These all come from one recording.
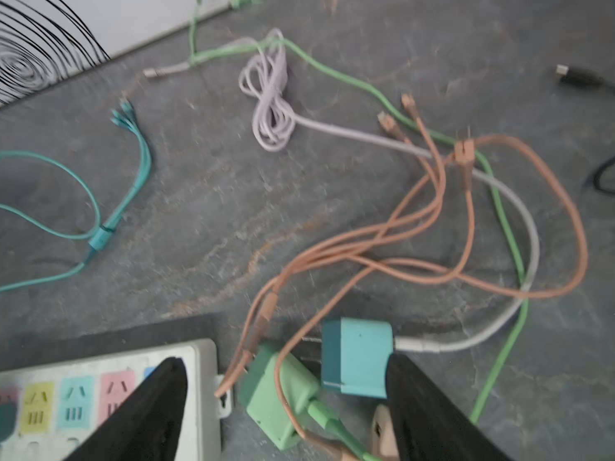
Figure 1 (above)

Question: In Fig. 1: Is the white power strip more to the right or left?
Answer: left

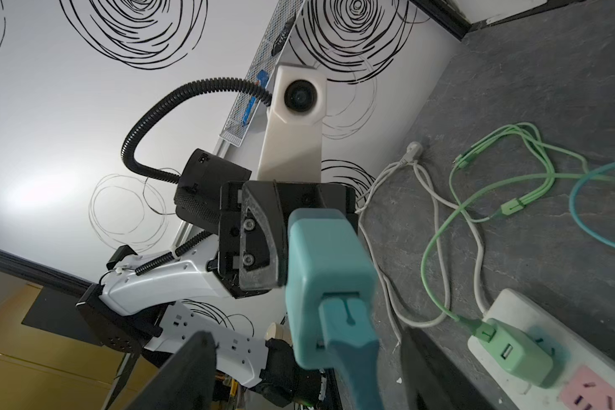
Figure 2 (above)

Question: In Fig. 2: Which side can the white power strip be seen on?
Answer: right

